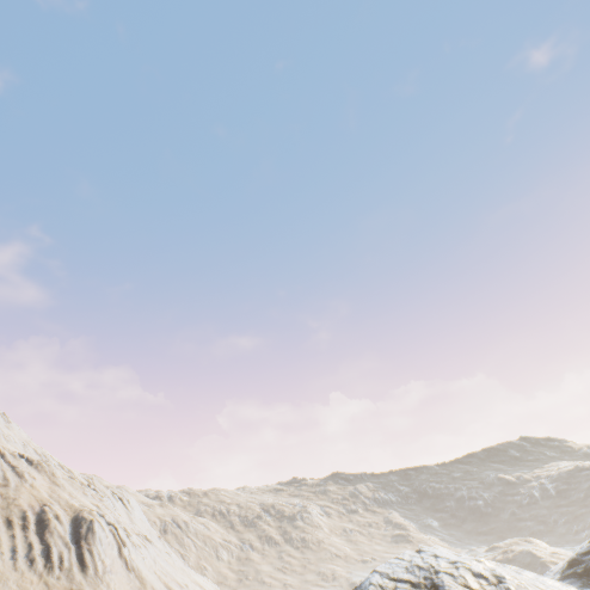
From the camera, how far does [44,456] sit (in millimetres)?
60999

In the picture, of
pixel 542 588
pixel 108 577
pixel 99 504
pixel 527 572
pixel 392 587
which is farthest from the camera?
pixel 99 504

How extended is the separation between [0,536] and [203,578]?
165ft

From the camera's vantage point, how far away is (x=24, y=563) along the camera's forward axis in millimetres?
30679

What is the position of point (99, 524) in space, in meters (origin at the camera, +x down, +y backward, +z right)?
(22.60, -37.73, -19.29)

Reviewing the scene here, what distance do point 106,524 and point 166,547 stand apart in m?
38.0

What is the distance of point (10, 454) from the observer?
45873mm

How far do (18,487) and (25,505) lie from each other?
369cm

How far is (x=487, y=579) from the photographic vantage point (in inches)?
966

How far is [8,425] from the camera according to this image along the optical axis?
6186 cm

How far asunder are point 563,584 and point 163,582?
34003mm

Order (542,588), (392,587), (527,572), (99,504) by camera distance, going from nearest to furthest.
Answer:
(392,587)
(542,588)
(527,572)
(99,504)

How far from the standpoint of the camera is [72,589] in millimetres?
30219

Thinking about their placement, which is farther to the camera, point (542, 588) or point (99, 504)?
point (99, 504)

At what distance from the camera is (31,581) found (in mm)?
29317

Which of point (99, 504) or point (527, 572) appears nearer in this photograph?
point (527, 572)

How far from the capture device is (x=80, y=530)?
3609cm

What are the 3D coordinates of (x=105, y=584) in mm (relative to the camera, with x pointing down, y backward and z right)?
(24161, -32104, -15865)

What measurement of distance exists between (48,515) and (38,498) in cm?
390

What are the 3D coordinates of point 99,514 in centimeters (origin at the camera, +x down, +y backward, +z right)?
(2331, -4082, -2087)

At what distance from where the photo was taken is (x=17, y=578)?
29032 mm

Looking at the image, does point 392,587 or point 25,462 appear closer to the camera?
point 392,587

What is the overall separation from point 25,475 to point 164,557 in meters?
19.2
